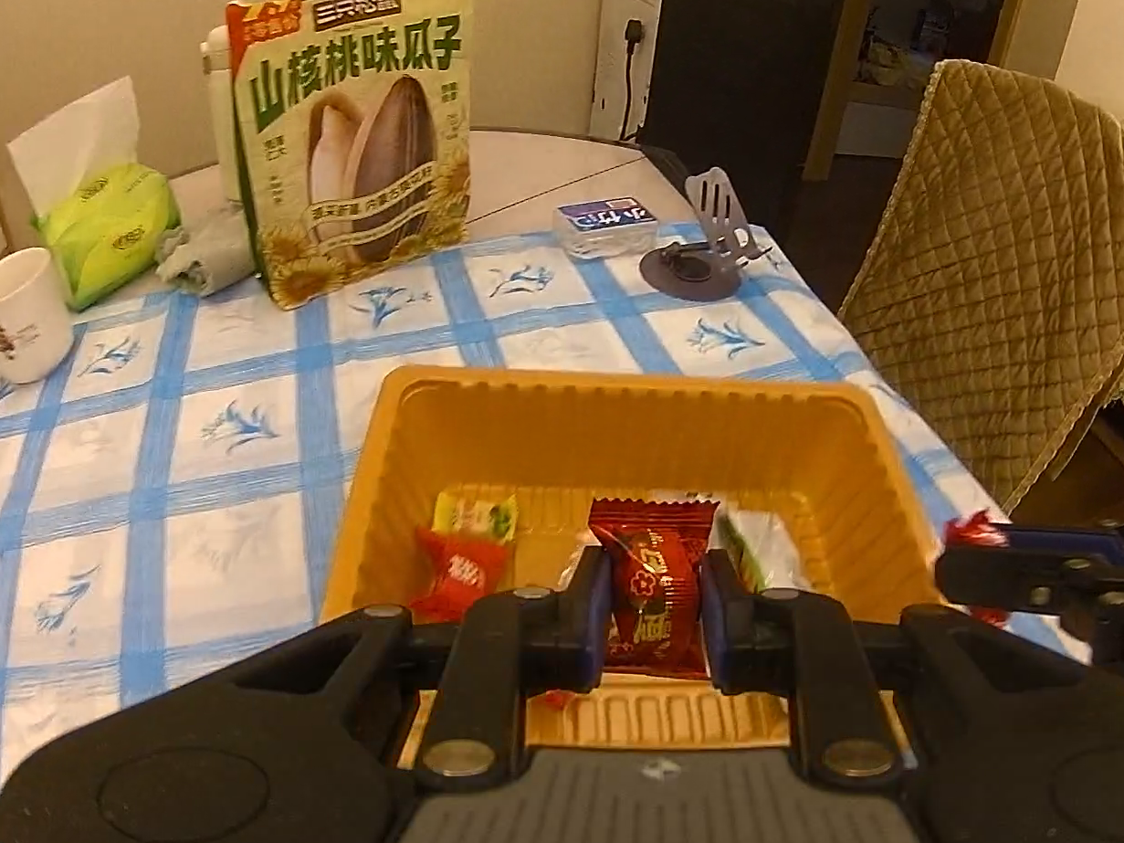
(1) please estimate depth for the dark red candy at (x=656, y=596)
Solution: about 0.140 m
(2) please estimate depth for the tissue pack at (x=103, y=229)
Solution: about 0.435 m
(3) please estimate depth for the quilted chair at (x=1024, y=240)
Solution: about 0.748 m
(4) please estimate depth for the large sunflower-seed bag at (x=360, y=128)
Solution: about 0.439 m
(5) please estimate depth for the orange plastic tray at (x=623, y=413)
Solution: about 0.370 m
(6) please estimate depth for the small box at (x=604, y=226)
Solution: about 0.575 m
